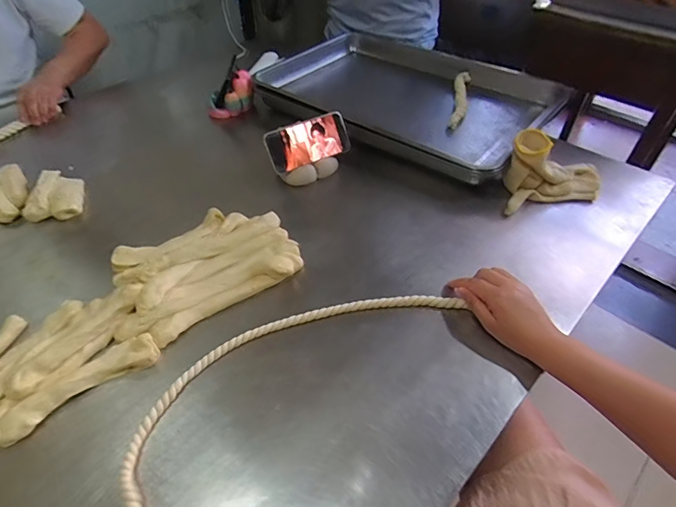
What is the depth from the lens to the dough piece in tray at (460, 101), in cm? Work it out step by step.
Edges: (463, 71), (454, 130)
True span parallel to the image plane ≈ 12.9 cm
Span in the image = √((463 − 454)² + (130 − 71)²) = 60 px
Focal length ≈ 410 px
Depth = focal length × true span / span in the image = 410 × 12.9 / 60 = 88.2 cm
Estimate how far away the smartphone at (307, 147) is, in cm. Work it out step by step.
Edges: (269, 156), (346, 129)
True span parallel to the image plane ≈ 14.8 cm
Span in the image = √((346 − 269)² + (156 − 129)²) = 82 px
Depth = focal length × true span / span in the image = 410 × 14.8 / 82 = 74.0 cm
